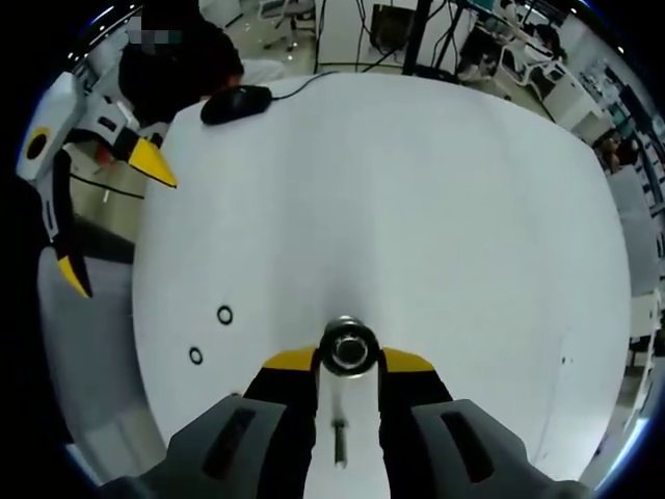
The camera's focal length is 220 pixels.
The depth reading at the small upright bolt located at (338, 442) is 0.134 m.
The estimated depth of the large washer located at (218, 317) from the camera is 0.183 m.
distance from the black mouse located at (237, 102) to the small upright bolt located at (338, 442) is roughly 0.387 m
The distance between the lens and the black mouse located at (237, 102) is 0.215 m.
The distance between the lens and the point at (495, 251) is 0.198 m.
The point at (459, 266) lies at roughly 0.194 m from the camera.
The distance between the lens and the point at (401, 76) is 0.255 m.
